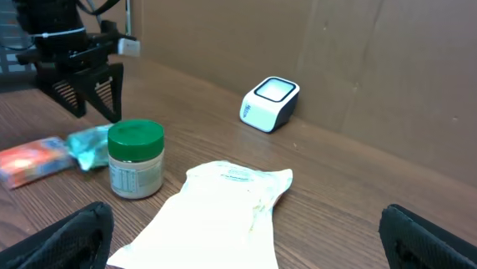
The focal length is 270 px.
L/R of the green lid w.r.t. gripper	Left
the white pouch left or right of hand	Left
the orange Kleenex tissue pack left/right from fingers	Left 281 mm
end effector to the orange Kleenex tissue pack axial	219 mm
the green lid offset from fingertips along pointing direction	216 mm
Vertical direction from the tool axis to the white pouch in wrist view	Down
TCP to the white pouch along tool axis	141 mm
